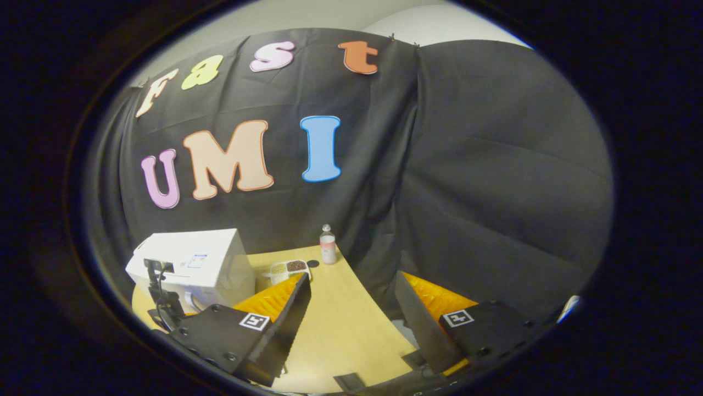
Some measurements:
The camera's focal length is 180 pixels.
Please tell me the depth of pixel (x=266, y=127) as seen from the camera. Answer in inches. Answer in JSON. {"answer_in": 20.8}
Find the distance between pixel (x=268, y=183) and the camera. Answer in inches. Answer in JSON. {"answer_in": 24.3}
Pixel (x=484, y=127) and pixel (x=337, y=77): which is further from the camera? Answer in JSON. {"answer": "pixel (x=337, y=77)"}
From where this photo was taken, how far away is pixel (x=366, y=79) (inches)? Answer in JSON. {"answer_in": 23.2}
